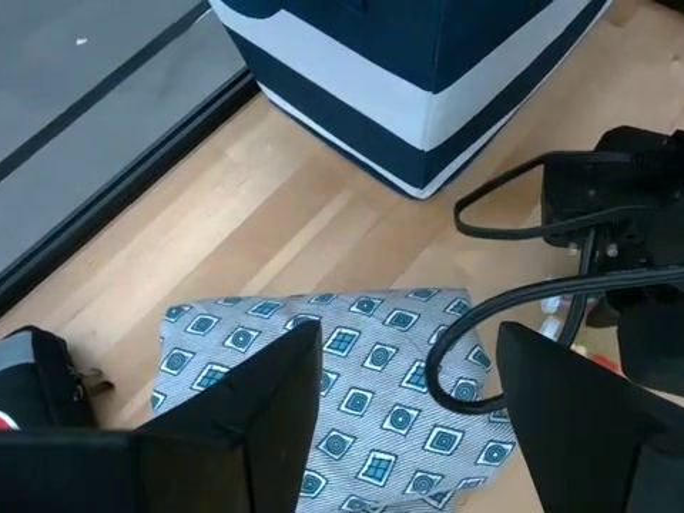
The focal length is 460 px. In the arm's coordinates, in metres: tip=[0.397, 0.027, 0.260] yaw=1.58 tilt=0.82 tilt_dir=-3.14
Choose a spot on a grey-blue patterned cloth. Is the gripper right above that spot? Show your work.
Grey-blue patterned cloth: at (402, 453)
Where the gripper would land: (379, 436)
Error right in the image ~ 0.014 m
Error up in the image ~ -0.010 m
Image right, in the arm's axes = (cos(yaw), sin(yaw)) = (cos(1.58), sin(1.58)) = (-0.009, 1.000)
Image up, in the arm's axes = (-sin(yaw), cos(yaw)) = (-1.000, -0.009)
Move = error right * image right + error up * image up = 0.014 * (-0.009, 1.000) + (-0.010) * (-1.000, -0.009) = (0.010, 0.014) m
Goal = tip + move = (0.397, 0.027) + (0.010, 0.014) = (0.407, 0.041) m
Length of the move = sqrt(0.010**2 + 0.014**2) = 0.017 m
Lined up (within 0.02 m)? 0.017 < 0.02, so yes
